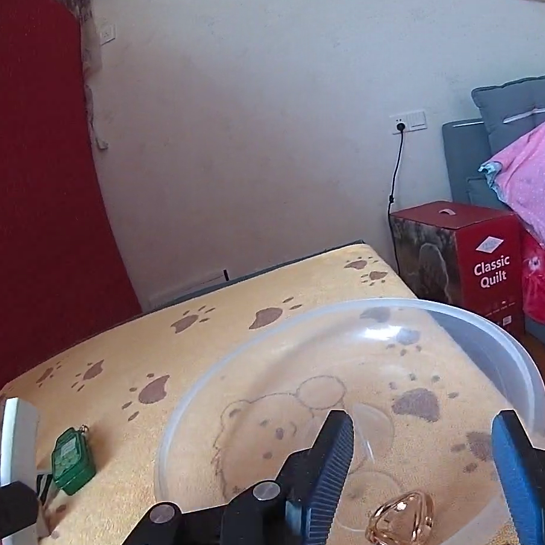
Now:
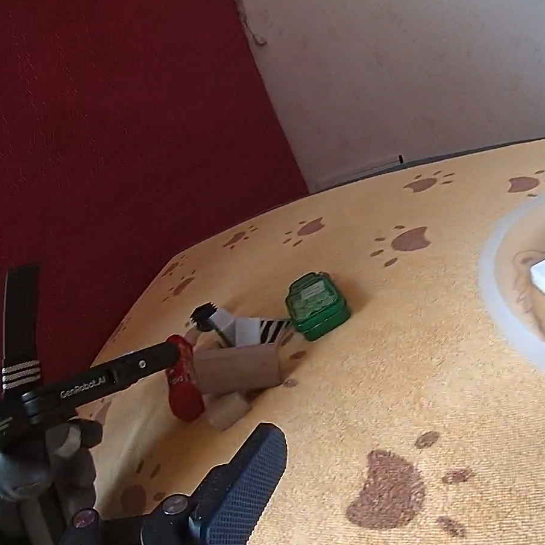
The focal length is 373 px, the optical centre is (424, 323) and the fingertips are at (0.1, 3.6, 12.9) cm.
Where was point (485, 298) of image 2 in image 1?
[158, 472]
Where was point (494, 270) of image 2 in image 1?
[172, 440]
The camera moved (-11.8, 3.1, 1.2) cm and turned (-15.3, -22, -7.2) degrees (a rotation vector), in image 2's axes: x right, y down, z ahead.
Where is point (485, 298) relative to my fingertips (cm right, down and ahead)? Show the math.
Same point in image 1: (158, 472)
Lens distortion: too large to triangulate
Depth: about 20.8 cm
Right of the camera = (x - centre x) * depth / focal length = (485 - 424) * 20.8 / 373 = 3.4 cm
Down from the camera = (y - centre y) * depth / focal length = (298 - 323) * 20.8 / 373 = -1.4 cm
From the fingertips = (right, down, depth) - fingertips = (3.4, -1.4, 20.8) - (0.1, 3.6, 12.9) = (3.3, -5.0, 7.9) cm
Would the fingertips close on that exact spot? no
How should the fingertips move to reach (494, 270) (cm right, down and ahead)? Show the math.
Same point in image 1: (172, 440)
Lens distortion: too large to triangulate
Depth: about 22.2 cm
Right of the camera = (x - centre x) * depth / focal length = (494 - 424) * 22.2 / 373 = 4.2 cm
Down from the camera = (y - centre y) * depth / focal length = (270 - 323) * 22.2 / 373 = -3.2 cm
From the fingertips = (right, down, depth) - fingertips = (4.2, -3.2, 22.2) - (0.1, 3.6, 12.9) = (4.1, -6.8, 9.3) cm
Would the fingertips close on that exact spot? no
